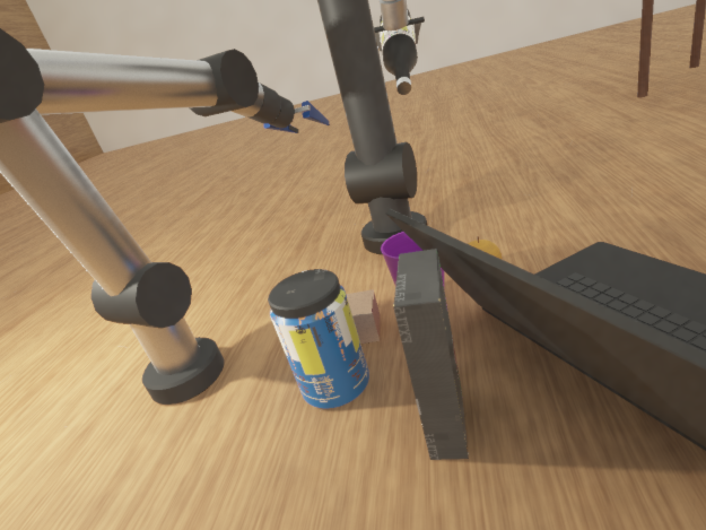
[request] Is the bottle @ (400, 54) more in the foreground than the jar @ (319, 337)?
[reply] Nope.
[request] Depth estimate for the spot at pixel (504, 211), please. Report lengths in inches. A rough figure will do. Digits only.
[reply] 34
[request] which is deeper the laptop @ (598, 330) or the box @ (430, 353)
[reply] box
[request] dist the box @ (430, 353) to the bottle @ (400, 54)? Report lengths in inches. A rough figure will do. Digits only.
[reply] 30
